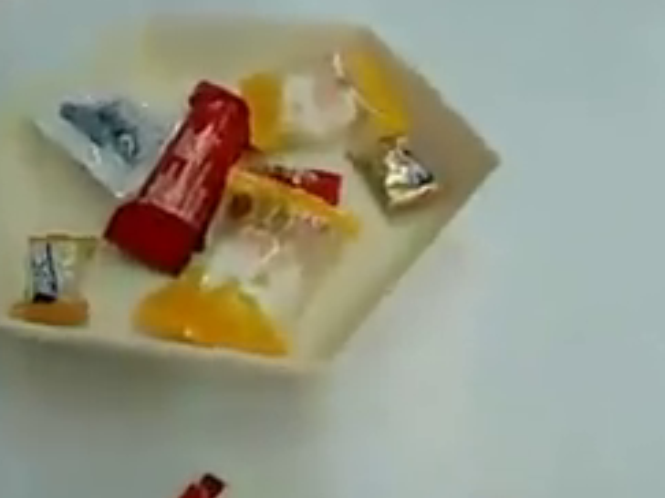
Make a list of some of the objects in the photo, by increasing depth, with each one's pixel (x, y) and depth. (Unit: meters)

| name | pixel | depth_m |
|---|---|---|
| yellow wrapped snack | [269, 247] | 0.193 |
| yellow wrapped snack | [58, 264] | 0.196 |
| red candy bar | [165, 223] | 0.201 |
| red candy bar | [327, 184] | 0.220 |
| gold wrapped candy | [395, 173] | 0.227 |
| yellow wrapped snack | [321, 102] | 0.233 |

